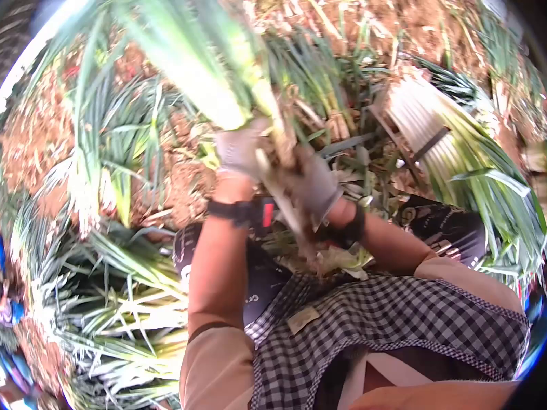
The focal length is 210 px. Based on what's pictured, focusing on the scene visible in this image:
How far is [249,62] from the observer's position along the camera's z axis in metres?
0.321

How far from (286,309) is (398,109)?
73.3 centimetres

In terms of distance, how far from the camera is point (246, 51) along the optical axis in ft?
1.056

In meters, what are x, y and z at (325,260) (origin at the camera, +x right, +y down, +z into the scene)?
(0.121, 0.125, 0.458)

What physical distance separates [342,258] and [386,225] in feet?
0.549

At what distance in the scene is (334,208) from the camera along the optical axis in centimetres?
31.9

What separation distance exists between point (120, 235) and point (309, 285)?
84.8 centimetres

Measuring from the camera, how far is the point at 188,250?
32.9cm

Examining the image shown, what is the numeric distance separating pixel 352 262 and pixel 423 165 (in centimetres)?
48.8

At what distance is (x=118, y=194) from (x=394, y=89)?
124.9 centimetres

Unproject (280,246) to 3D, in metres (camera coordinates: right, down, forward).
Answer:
(0.023, 0.132, 0.660)

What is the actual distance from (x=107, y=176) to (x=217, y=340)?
0.999 meters

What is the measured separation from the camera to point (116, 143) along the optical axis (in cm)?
81.6

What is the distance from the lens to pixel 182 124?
37.43 inches

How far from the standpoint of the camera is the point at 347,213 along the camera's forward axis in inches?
12.55

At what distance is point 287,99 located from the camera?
779 mm

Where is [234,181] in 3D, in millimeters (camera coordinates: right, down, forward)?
(-54, -32, 282)

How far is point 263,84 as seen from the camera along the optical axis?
32.6 cm
